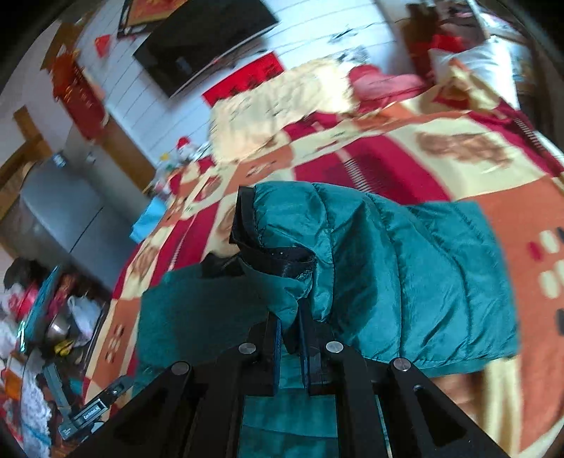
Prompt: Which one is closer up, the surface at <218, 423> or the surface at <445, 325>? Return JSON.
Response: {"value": "surface at <218, 423>"}

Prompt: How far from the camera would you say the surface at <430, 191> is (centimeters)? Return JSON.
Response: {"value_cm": 26.7}

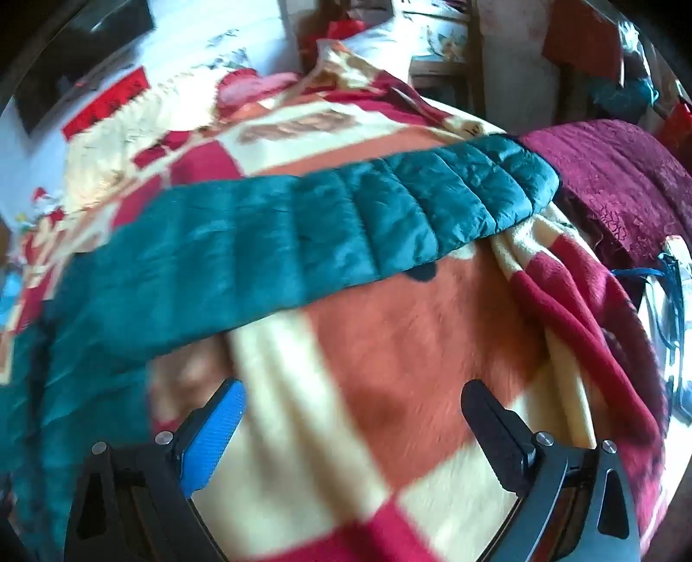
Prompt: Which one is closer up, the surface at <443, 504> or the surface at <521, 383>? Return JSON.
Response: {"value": "surface at <443, 504>"}

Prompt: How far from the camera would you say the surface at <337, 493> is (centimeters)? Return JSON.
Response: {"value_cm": 11.3}

